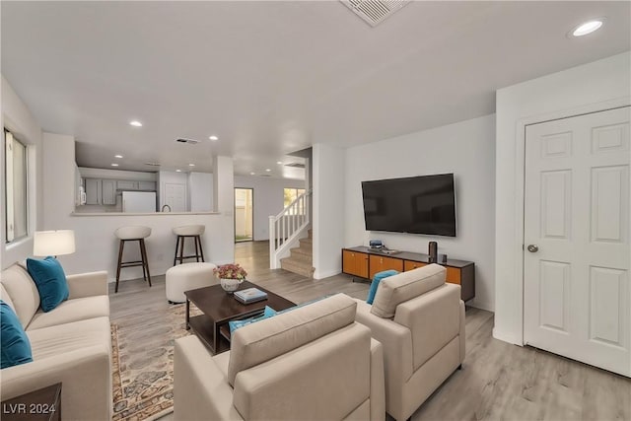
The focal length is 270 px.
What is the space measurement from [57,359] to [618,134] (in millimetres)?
3779

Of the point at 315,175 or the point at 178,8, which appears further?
the point at 315,175

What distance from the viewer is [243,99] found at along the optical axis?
2.81 m

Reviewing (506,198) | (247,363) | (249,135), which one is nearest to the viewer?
(247,363)

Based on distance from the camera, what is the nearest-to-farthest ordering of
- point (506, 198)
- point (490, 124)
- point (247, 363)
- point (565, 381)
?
point (247, 363) → point (565, 381) → point (506, 198) → point (490, 124)

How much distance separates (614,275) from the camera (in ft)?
6.93

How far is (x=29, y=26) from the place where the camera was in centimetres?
167

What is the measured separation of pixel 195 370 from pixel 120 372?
1.42m

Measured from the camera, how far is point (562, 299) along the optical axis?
2.34 m

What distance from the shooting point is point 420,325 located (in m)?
1.64

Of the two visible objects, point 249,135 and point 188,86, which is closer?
point 188,86

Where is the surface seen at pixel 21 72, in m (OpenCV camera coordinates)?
(-2.39, -1.12, 2.23)

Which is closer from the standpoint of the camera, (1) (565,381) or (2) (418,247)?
(1) (565,381)

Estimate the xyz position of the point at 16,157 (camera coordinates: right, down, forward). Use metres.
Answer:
(-3.29, -0.59, 3.02)

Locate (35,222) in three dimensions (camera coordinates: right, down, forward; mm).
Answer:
(-3577, 151, 3510)

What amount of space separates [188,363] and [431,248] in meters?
3.11

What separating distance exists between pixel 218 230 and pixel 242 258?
110 cm

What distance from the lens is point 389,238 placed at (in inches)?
181

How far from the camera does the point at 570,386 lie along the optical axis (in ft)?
6.42

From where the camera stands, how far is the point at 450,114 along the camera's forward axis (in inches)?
133

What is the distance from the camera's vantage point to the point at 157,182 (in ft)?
26.3

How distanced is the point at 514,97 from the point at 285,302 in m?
2.85

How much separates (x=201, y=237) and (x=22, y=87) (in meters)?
3.59
